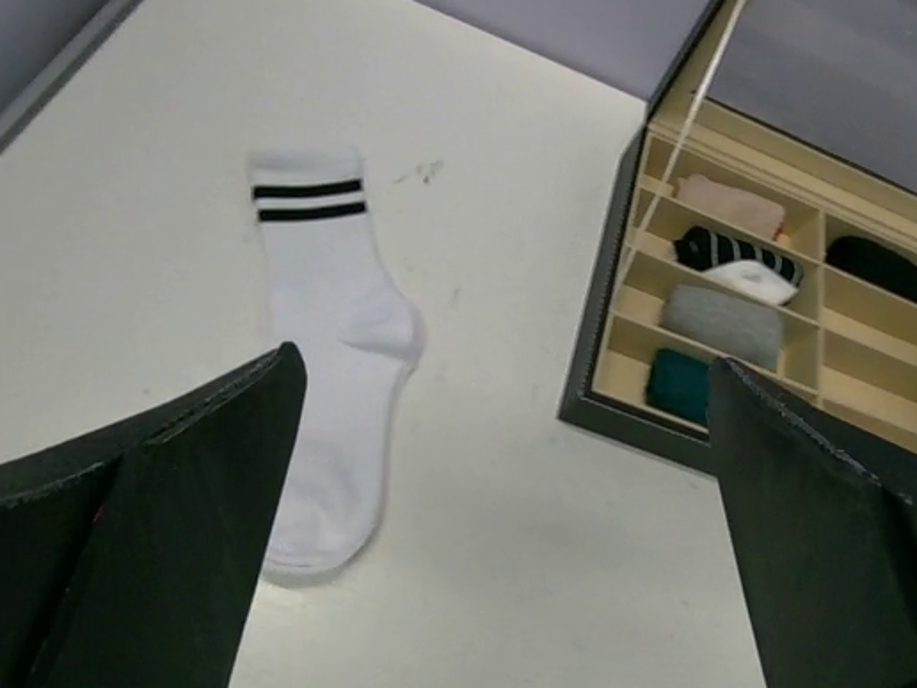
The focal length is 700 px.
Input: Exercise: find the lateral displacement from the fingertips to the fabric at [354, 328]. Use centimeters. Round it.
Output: Something like 11 cm to the left.
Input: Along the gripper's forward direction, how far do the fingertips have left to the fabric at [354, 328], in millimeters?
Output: 178 mm along the approach axis.
